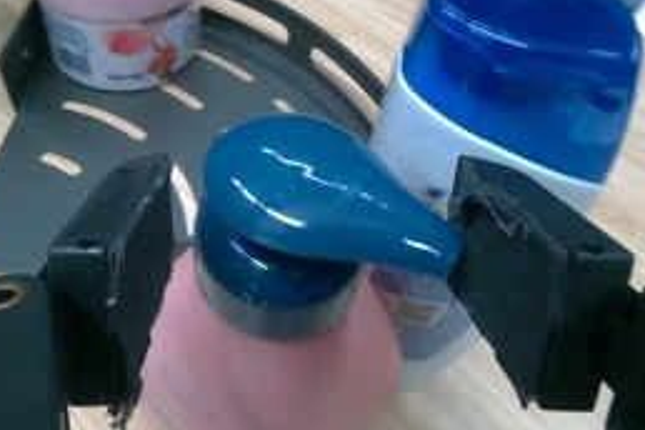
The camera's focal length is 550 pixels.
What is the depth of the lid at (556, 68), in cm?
10.5
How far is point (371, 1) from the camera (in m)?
0.41
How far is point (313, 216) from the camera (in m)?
0.09
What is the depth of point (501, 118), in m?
0.11
